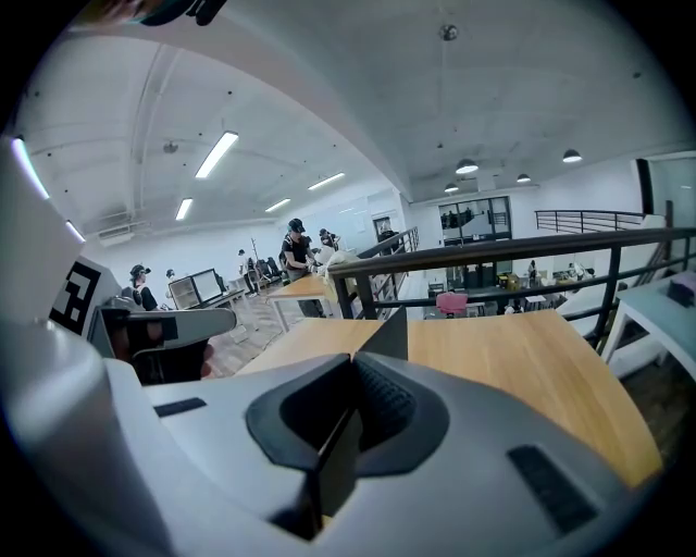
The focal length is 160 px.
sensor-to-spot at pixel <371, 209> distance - 527 centimeters
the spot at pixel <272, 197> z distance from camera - 547 centimeters
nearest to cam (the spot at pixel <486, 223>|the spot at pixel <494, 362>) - the spot at pixel <494, 362>
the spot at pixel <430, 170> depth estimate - 457 centimeters
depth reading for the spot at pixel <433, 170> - 458 centimeters
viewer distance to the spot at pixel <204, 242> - 412 centimeters
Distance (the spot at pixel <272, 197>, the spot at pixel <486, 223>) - 786 centimeters
